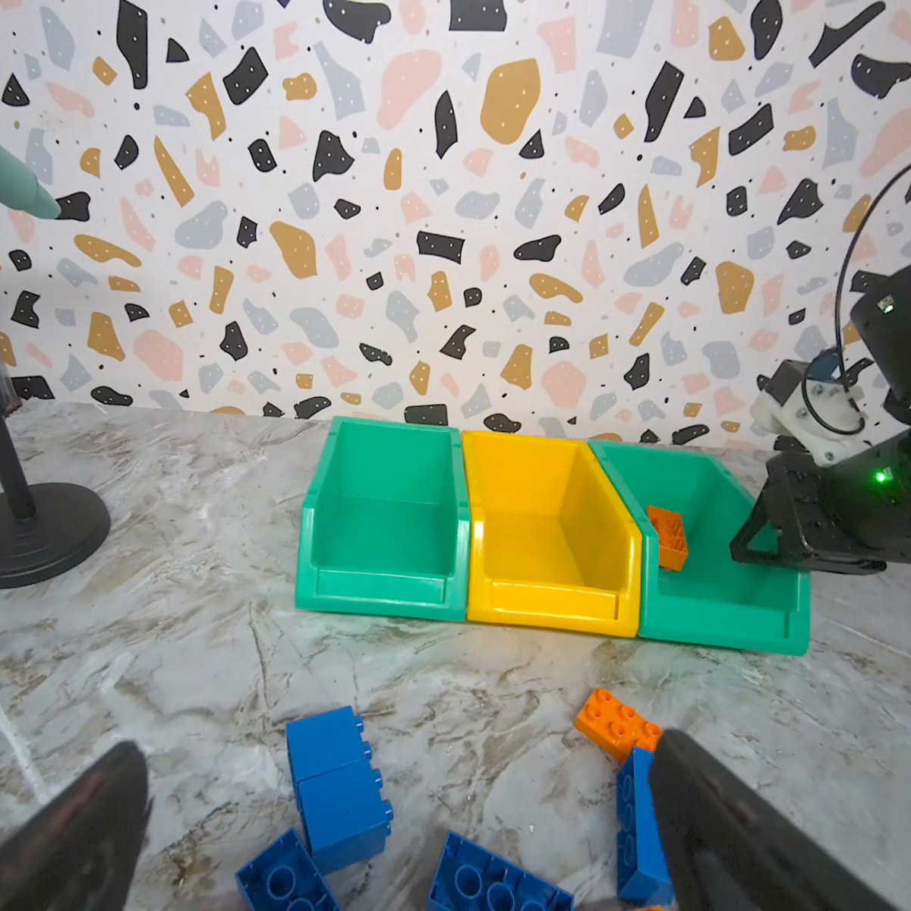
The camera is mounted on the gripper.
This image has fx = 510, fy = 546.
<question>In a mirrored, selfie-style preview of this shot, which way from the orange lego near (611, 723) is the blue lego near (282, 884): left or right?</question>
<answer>right</answer>
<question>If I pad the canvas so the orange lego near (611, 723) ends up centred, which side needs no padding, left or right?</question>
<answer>left</answer>
